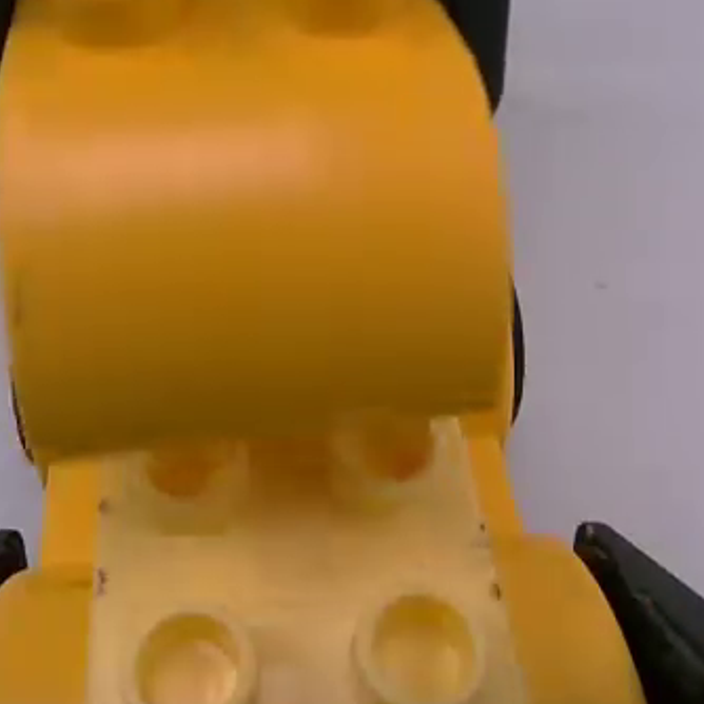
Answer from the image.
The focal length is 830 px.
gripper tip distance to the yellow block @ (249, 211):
5.8 centimeters
